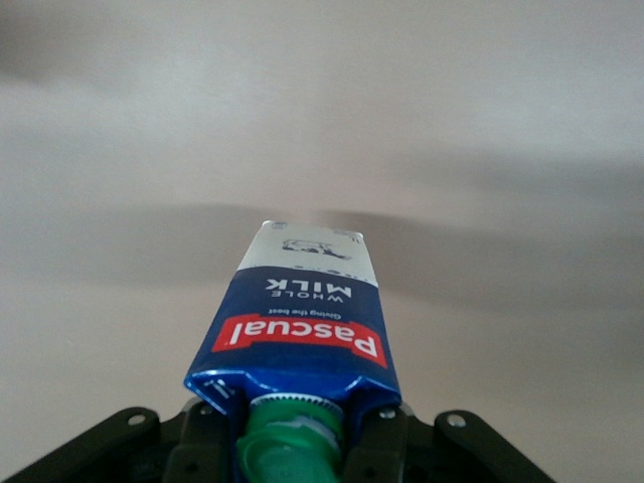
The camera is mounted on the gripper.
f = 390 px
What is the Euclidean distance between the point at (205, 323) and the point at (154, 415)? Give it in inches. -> 13.9 in.
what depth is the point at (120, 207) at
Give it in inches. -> 16.4 in.
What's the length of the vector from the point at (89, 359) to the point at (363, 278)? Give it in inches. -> 17.5 in.
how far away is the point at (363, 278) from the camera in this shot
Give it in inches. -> 6.8 in.
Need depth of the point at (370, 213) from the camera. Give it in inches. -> 16.1 in.
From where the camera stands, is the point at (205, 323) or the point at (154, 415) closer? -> The point at (154, 415).
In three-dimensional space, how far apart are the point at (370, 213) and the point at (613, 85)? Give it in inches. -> 10.2 in.
